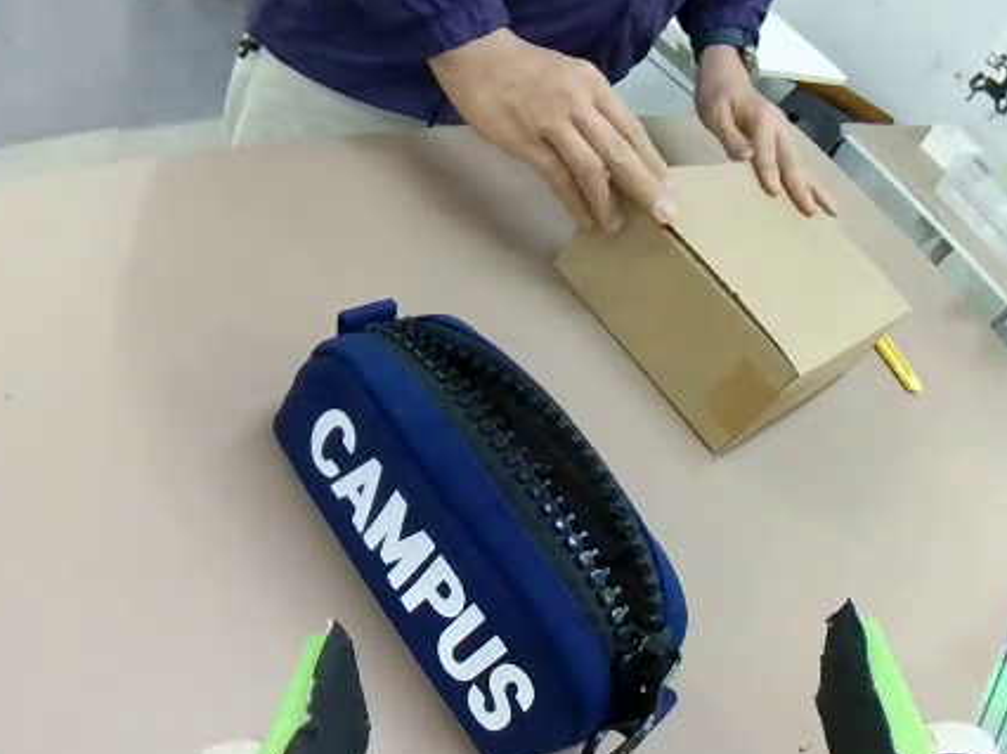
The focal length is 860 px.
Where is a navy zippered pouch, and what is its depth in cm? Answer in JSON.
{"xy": [490, 530], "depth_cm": 32.2}
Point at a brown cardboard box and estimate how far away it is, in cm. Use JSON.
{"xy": [741, 306], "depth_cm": 51.8}
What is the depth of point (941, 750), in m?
0.100
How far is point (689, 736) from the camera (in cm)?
40.7
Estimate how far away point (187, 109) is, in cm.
184.2
